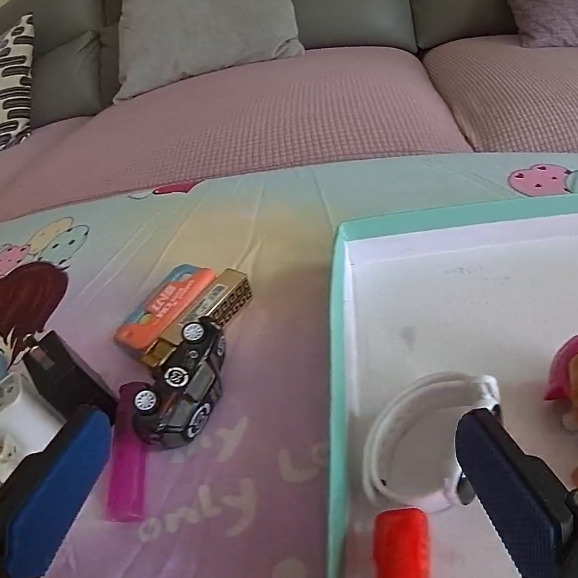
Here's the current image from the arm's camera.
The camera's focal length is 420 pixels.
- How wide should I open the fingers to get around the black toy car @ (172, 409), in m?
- The black toy car @ (172, 409): about 0.033 m.
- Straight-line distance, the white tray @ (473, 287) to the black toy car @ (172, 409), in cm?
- Around 16.9 cm, point to point.
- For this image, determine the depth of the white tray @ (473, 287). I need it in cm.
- Somewhere near 21.3 cm.
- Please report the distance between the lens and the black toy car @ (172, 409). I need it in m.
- About 0.183 m from the camera.
